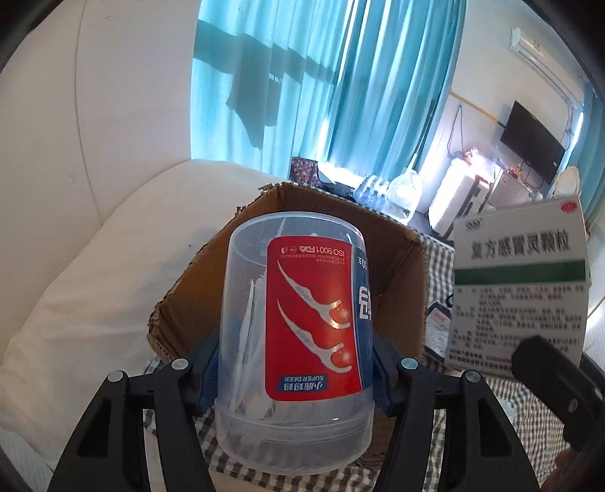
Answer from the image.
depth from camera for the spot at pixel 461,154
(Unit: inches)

approximately 56.6in

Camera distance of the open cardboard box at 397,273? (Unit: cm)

approximately 32.5cm

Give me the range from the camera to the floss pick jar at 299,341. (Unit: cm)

approximately 7.0cm

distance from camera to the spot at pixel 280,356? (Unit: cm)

approximately 6.8cm

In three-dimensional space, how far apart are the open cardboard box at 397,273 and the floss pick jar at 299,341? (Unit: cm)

approximately 29.8cm

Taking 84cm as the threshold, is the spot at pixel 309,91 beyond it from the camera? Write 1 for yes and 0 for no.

1

